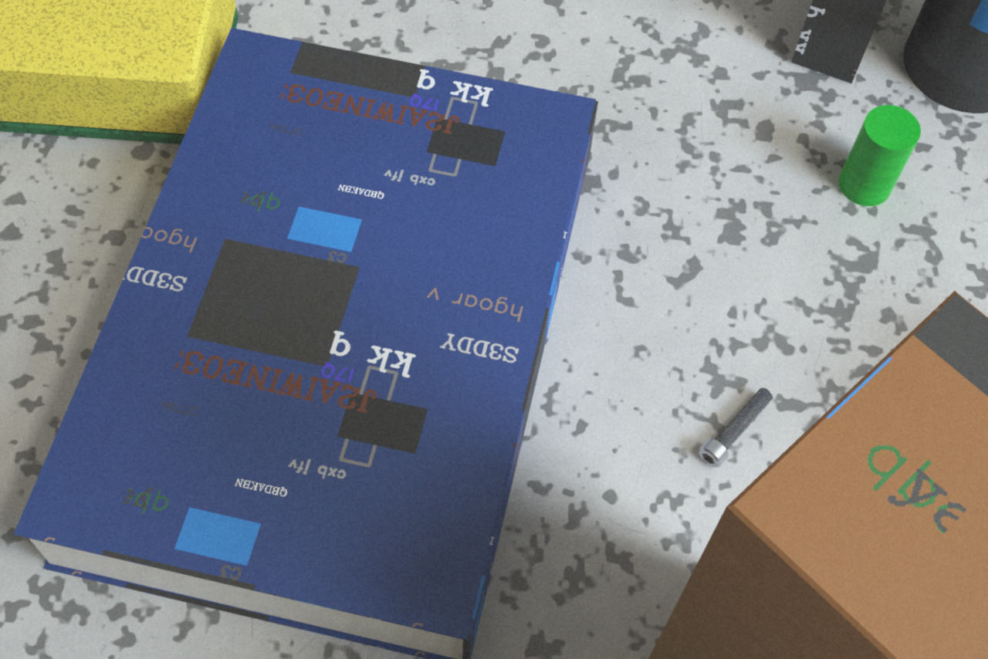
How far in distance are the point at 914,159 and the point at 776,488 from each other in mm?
320

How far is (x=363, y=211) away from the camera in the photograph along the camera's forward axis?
45.5 centimetres

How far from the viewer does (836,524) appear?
230 mm

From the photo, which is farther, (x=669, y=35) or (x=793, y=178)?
(x=669, y=35)

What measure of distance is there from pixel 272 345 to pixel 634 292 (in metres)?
0.137

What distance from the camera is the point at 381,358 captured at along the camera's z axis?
42.7cm

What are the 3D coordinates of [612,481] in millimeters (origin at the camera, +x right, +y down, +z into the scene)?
(41, 52, 445)

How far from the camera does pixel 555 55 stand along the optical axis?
1.756 feet

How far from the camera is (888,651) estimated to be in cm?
21.9

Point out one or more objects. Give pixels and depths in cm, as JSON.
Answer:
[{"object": "book", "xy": [324, 349], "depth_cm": 42.8}]

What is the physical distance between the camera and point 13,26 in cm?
48.1

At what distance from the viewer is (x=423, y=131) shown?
0.473m

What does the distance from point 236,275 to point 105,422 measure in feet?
0.218

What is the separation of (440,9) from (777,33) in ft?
0.467

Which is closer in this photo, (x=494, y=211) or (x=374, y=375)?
(x=374, y=375)

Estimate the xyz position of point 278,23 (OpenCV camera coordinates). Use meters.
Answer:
(-0.090, -0.128, 0.539)

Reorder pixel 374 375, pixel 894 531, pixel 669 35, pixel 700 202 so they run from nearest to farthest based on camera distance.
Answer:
1. pixel 894 531
2. pixel 374 375
3. pixel 700 202
4. pixel 669 35

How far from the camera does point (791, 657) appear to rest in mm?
252
